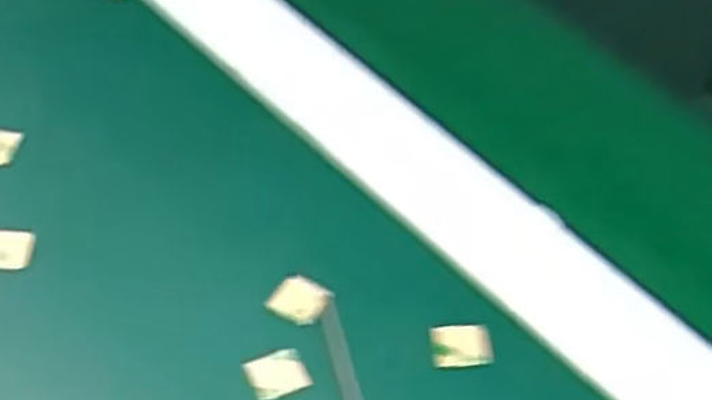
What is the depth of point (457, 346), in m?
0.343
